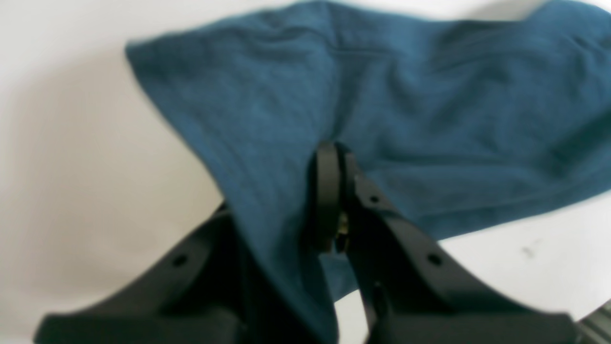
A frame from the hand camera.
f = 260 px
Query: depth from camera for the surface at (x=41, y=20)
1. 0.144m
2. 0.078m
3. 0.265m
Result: 1
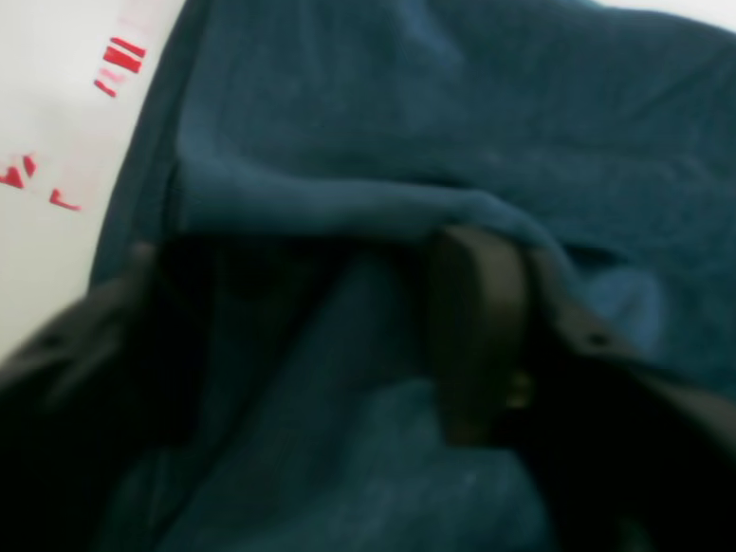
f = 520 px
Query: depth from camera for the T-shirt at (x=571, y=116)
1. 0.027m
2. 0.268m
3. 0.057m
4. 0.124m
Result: 4
